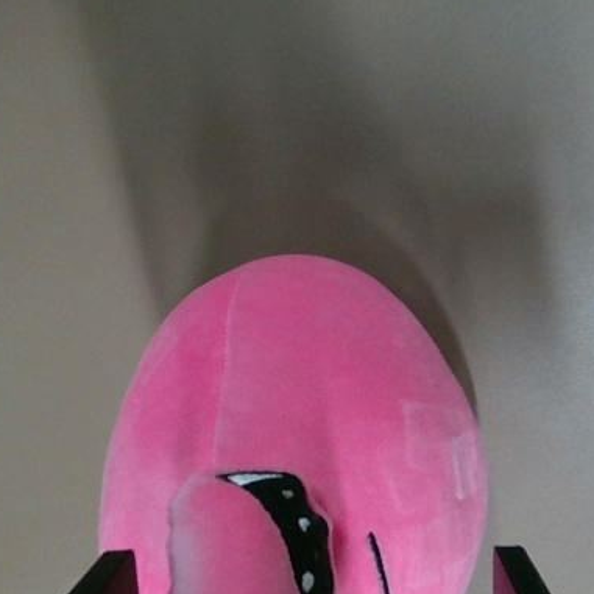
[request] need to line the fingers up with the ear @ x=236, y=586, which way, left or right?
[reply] Left
